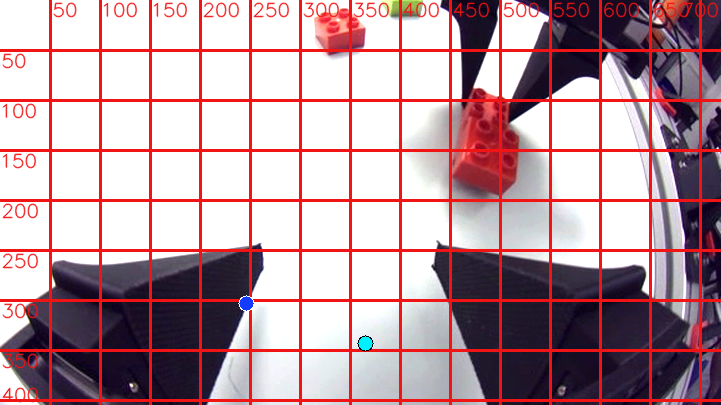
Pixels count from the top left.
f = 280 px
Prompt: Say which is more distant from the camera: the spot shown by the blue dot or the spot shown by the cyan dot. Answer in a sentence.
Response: Comparing the spot shown by the blue dot with the spot shown by the cyan dot, the object at greater depth is the spot shown by the cyan dot.

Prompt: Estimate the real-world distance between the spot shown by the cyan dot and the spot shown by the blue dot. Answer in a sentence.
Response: In the real scene, the spot shown by the cyan dot and the spot shown by the blue dot are separated by 2.4 in, point to point.

